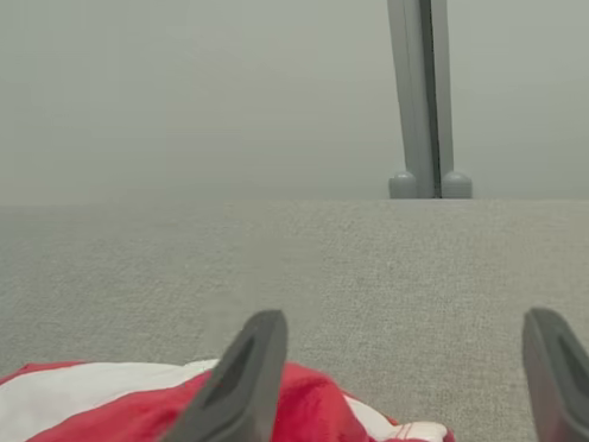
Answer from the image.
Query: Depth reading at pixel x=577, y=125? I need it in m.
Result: Around 0.672 m
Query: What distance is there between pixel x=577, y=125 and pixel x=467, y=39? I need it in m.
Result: Around 0.167 m
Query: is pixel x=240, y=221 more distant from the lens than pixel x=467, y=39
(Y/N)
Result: N
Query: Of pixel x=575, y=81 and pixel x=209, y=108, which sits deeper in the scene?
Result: Pixel x=209, y=108
